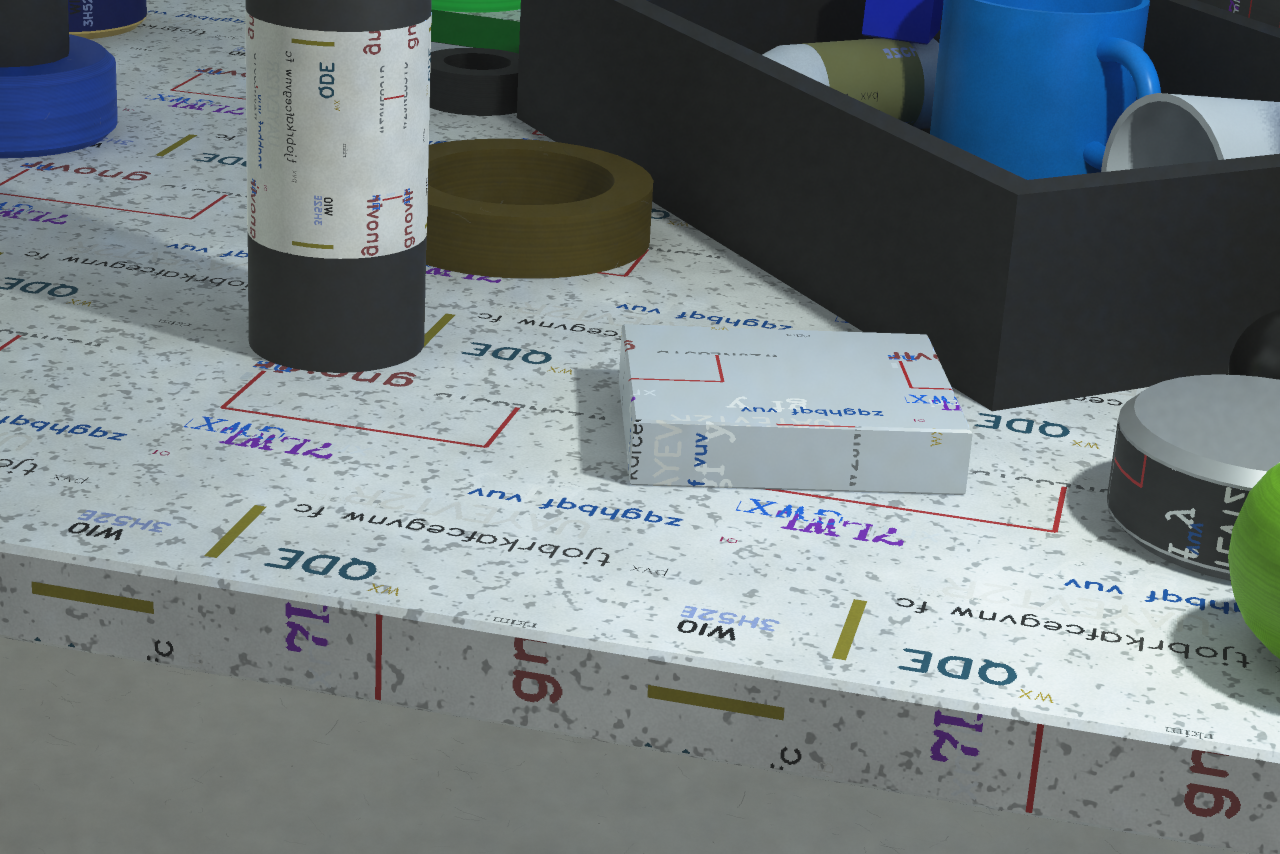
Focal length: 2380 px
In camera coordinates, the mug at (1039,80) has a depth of 99.6 cm.
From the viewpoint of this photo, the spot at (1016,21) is 99.0 cm away.
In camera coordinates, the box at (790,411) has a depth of 72.3 cm.
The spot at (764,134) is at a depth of 90.0 cm.
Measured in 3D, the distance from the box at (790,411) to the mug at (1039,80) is 33.0 cm.
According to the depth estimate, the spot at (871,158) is 83.6 cm from the camera.
